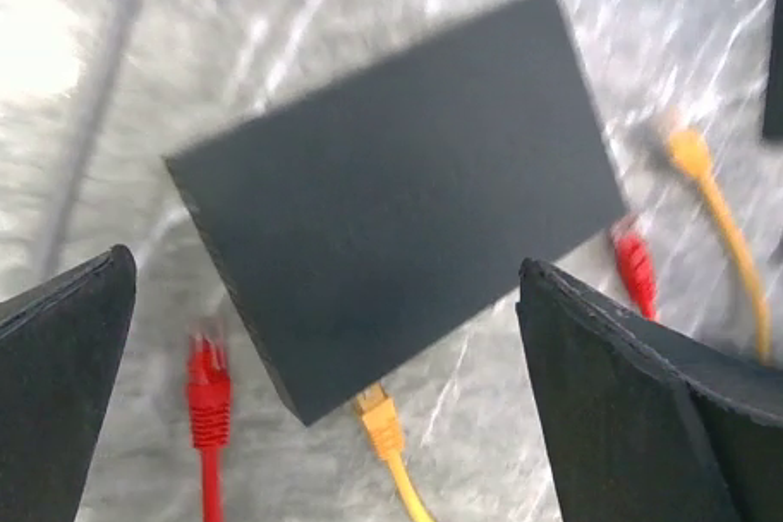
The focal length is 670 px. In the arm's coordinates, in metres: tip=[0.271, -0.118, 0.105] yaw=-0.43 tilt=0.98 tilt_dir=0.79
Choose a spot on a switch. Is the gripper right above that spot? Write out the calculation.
Switch: pixel (397, 222)
Spot straight below the gripper: (236, 249)
Gap right in the picture ≈ 0.057 m
Gap up in the picture ≈ 0.008 m
Picture right, in the arm's axes = (cos(yaw), sin(yaw)) = (cos(-0.43), sin(-0.43)) = (0.909, -0.417)
Picture up, in the arm's axes = (-sin(yaw), cos(yaw)) = (0.417, 0.909)
Move = gap right * picture right + gap up * picture up = 0.057 * (0.909, -0.417) + 0.008 * (0.417, 0.909) = (0.055, -0.016) m
New position = tip + move = (0.271, -0.118) + (0.055, -0.016) = (0.326, -0.134) m
Distance to move = sqrt(0.055^2 + (-0.016)^2) = 0.057 m
Lined up (within 0.02 m)? 0.057 >= 0.02, so no
